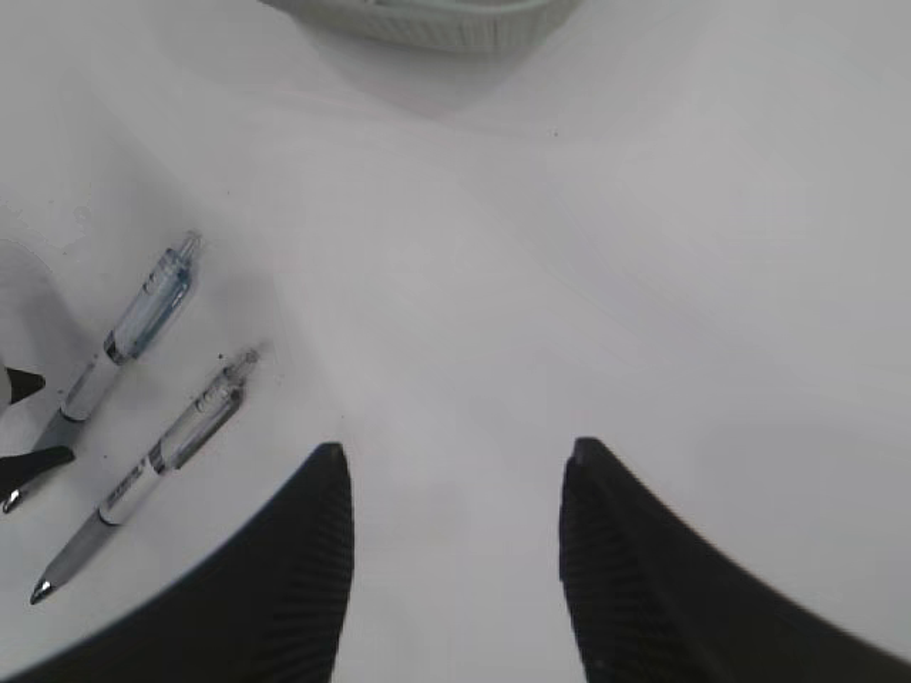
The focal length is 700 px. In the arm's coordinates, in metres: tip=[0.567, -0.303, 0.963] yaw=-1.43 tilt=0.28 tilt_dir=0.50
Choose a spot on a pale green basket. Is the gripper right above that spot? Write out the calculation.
Pale green basket: at (441, 24)
Going straight down, the gripper lands at: (485, 307)
Offset right in the image ≈ -0.011 m
Offset up in the image ≈ 0.098 m
Image right, in the arm's axes = (cos(yaw), sin(yaw)) = (cos(-1.43), sin(-1.43)) = (0.140, -0.990)
Image up, in the arm's axes = (-sin(yaw), cos(yaw)) = (0.990, 0.140)
Move = offset right × image right + offset up × image up = -0.011 × (0.140, -0.990) + 0.098 × (0.990, 0.140) = (0.095, 0.025) m
Goal = tip + move = (0.567, -0.303) + (0.095, 0.025) = (0.662, -0.278) m
Length of the move = √(0.095² + 0.025²) = 0.098 m
Lined up (within 0.02 m)? 0.098 ≥ 0.02, so no
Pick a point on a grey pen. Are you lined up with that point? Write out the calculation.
Grey pen: at (219, 401)
Going straight down, the gripper lands at: (485, 307)
Offset right in the image ≈ -0.112 m
Offset up in the image ≈ -0.040 m
Image right, in the arm's axes = (cos(yaw), sin(yaw)) = (cos(-1.43), sin(-1.43)) = (0.140, -0.990)
Image up, in the arm's axes = (-sin(yaw), cos(yaw)) = (0.990, 0.140)
Move = offset right × image right + offset up × image up = -0.112 × (0.140, -0.990) + (-0.040) × (0.990, 0.140) = (-0.055, 0.105) m
Goal = tip + move = (0.567, -0.303) + (-0.055, 0.105) = (0.512, -0.198) m
Length of the move = √((-0.055)² + 0.105²) = 0.119 m
Lined up (within 0.02 m)? 0.119 ≥ 0.02, so no
